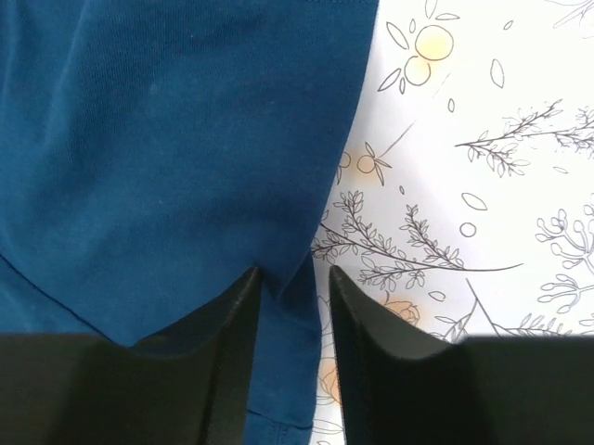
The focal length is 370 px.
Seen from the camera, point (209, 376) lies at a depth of 0.069m.
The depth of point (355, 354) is 0.085m.
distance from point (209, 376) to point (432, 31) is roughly 0.125m
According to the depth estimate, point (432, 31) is 0.122m from the camera.
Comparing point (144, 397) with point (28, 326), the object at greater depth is point (28, 326).
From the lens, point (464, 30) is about 0.121m away.
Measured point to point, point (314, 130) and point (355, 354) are 0.081m apart.
